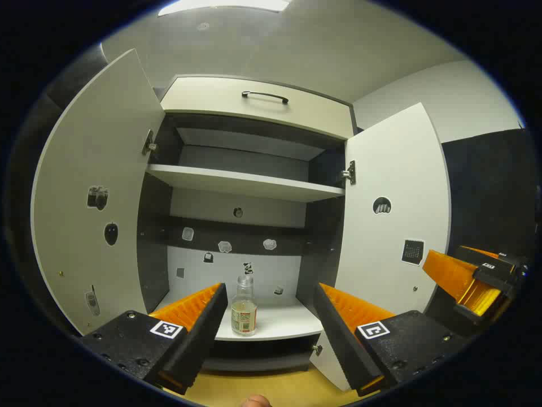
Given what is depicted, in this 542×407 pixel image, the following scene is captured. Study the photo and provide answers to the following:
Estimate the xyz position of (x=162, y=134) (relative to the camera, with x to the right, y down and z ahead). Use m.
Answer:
(-0.270, -0.196, 0.359)

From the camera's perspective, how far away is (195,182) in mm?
449

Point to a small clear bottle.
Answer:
(244, 307)

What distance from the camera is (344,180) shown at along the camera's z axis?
1.386 feet

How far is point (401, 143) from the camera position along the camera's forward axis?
24.5 centimetres

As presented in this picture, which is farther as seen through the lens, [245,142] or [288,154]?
[288,154]

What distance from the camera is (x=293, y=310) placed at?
0.502 m

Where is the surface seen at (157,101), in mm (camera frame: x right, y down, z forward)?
(-244, -250, 270)

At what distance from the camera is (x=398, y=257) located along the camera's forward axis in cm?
22.6

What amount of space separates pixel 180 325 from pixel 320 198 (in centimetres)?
49.9

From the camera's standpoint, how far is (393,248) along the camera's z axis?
0.241 metres

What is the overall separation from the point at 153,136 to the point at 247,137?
10.81 inches

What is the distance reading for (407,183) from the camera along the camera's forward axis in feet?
0.762

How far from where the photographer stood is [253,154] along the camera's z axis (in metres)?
0.640

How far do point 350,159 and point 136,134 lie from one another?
46.9 cm

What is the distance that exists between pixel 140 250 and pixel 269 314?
1.416 ft

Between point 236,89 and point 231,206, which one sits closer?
point 236,89

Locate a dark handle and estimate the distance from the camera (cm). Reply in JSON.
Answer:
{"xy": [265, 95], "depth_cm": 38.7}

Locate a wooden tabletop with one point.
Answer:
(278, 390)

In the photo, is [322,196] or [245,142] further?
[245,142]
